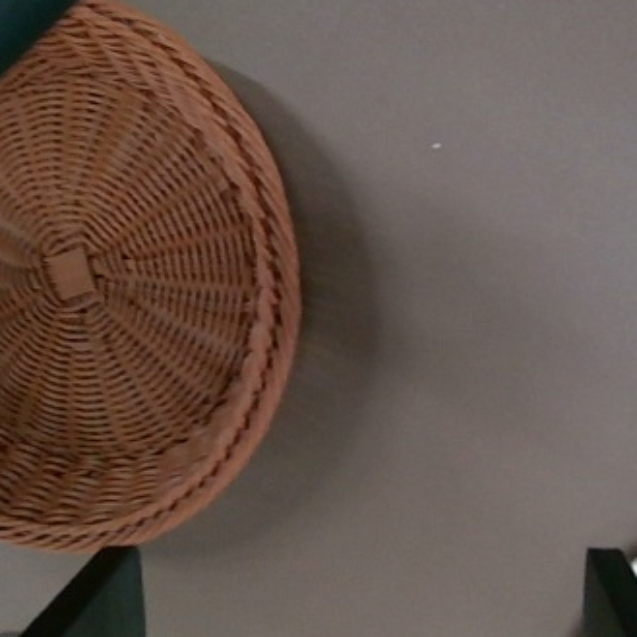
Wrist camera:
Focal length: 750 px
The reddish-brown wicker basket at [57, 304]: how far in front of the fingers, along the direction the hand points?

27.2 centimetres

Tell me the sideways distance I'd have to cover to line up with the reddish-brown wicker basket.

19.7 centimetres left

